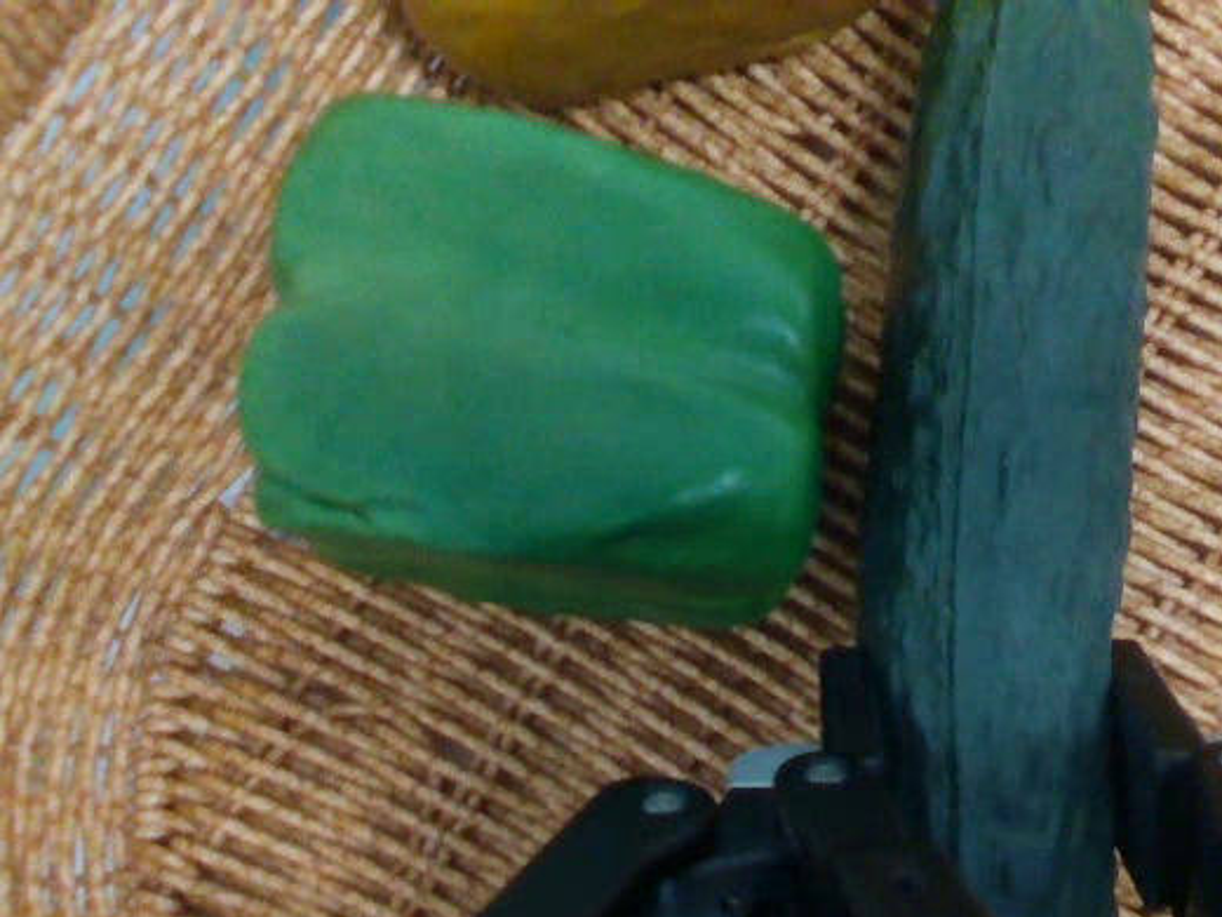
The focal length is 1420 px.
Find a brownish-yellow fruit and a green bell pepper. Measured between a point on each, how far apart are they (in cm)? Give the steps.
Brownish-yellow fruit: pixel (600, 36), depth ≈ 23.1 cm
Green bell pepper: pixel (541, 403), depth ≈ 18.9 cm
Offset in the image plane ≈ 6.4 cm
Depth offset = 23.1 − 18.9 = 4.2 cm
Distance = √(offset in the image plane² + depth offset²) = √(6.4² + 4.2²) = 7.7 cm
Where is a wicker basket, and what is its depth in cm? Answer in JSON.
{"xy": [306, 779], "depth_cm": 23.6}
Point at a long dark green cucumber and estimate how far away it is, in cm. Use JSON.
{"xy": [1009, 445], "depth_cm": 17.6}
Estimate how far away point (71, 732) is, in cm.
23.8
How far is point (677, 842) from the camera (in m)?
0.14
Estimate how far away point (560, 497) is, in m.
0.19
